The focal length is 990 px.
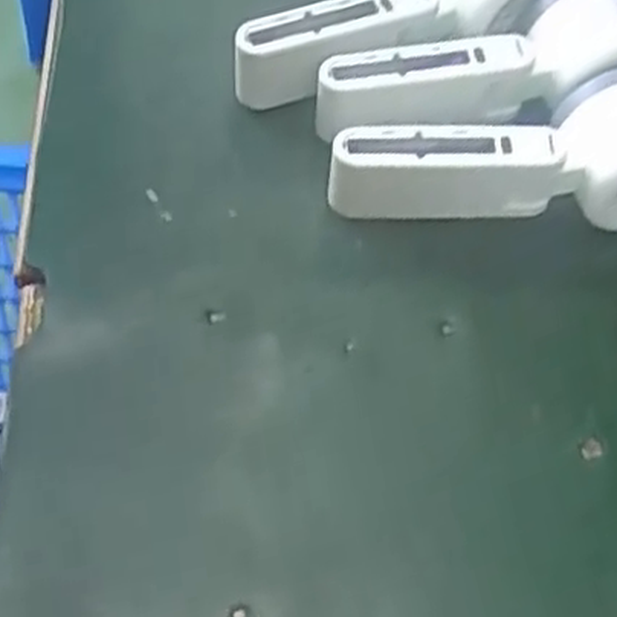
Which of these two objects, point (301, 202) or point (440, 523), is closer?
point (440, 523)

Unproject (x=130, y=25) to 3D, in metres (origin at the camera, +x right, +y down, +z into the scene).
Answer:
(-0.091, -0.144, 0.512)

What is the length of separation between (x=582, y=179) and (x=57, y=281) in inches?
9.47

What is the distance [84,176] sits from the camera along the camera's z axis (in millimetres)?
458

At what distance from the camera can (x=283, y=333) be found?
0.427 m

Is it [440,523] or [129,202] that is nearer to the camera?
[440,523]

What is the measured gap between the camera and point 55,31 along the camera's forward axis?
502 mm

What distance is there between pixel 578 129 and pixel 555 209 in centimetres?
3.8

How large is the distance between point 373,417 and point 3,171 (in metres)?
0.579

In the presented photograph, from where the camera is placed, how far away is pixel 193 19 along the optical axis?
524 millimetres

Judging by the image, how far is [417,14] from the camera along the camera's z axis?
1.635ft

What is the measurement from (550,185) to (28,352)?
244mm

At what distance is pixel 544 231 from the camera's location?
0.471 meters

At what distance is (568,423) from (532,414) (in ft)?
0.052

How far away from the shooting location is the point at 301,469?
0.391 m

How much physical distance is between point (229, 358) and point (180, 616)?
11.1 cm

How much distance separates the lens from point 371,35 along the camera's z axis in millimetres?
488

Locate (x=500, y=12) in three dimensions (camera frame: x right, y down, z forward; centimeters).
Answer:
(9.6, -14.7, 50.8)

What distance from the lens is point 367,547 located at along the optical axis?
1.241 feet

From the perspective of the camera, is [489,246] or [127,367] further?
[489,246]

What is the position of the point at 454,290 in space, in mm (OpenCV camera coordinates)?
(66, -8, 451)
